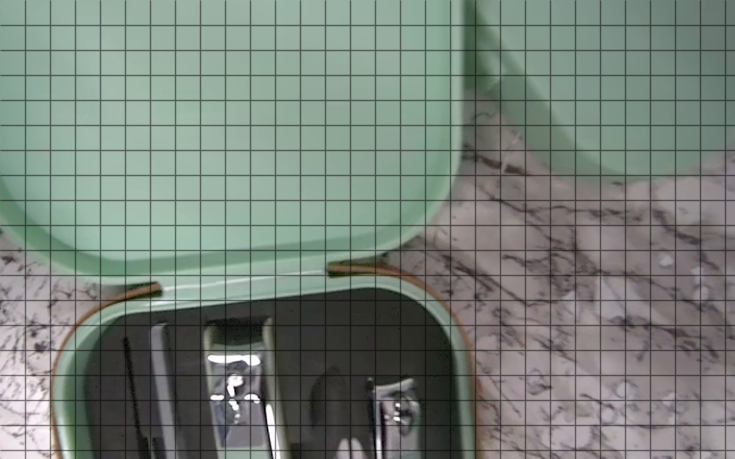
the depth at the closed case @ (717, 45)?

4.7 in

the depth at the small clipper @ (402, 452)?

5.2 in

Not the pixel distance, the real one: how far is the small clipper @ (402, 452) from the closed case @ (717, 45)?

4.5 in

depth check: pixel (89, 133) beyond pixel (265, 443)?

no

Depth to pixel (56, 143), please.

4.3 in

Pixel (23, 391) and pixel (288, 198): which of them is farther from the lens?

pixel (23, 391)

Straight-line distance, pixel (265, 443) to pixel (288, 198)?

2.4 in

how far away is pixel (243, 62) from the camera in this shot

4.1 in

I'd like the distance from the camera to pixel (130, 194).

4.5 in

